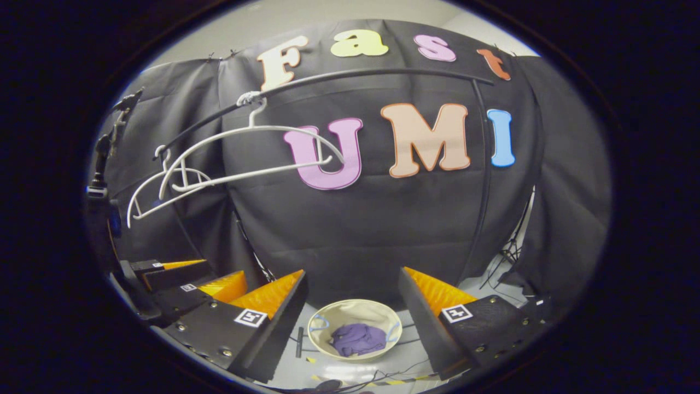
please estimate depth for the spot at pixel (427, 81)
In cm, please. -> 46.7 cm
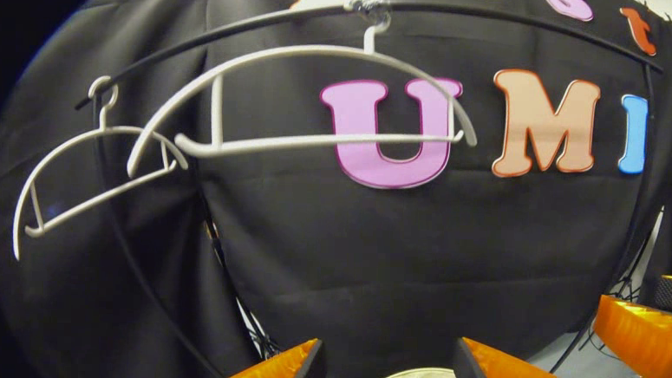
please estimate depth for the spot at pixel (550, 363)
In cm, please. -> 72.0 cm
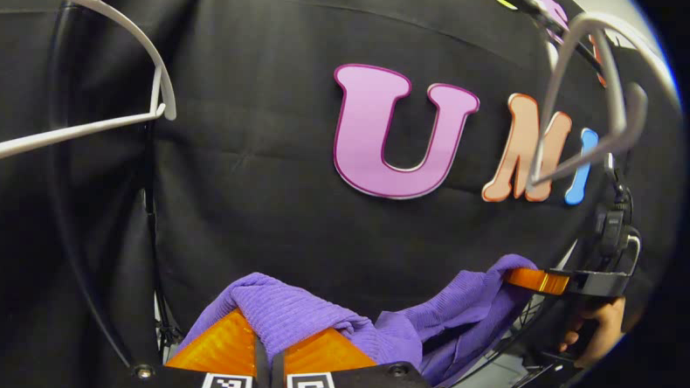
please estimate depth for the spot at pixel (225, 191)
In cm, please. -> 49.3 cm
